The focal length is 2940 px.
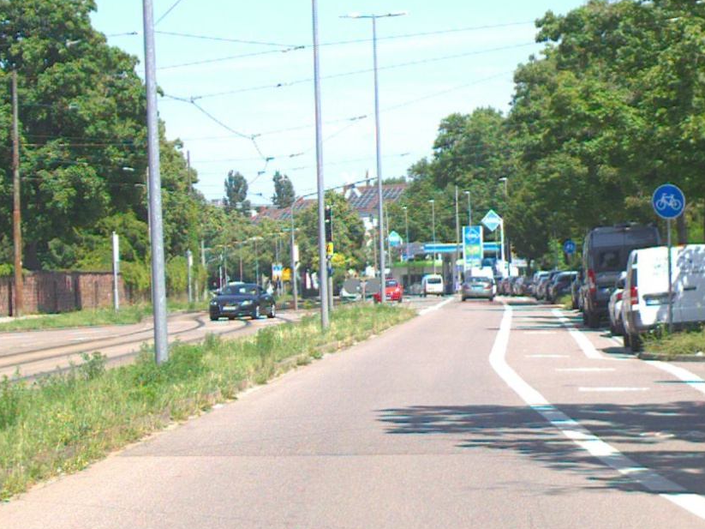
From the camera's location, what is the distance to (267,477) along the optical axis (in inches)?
823

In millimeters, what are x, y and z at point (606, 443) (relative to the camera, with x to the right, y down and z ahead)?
(2097, 1472, 24301)

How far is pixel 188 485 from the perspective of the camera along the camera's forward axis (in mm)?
20154

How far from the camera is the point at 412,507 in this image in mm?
18383

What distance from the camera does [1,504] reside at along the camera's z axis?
1837 centimetres

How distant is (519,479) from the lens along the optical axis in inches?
807

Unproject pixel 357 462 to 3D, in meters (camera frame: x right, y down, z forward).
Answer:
(0.04, 1.49, 22.27)

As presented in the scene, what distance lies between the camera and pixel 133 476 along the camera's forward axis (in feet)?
69.7

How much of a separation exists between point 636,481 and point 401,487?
180 cm

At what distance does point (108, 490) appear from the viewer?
19670 mm

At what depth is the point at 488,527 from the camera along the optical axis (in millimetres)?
16925

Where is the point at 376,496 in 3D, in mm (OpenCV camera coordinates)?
(155, 1516, 19289)

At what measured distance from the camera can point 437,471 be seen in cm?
2124
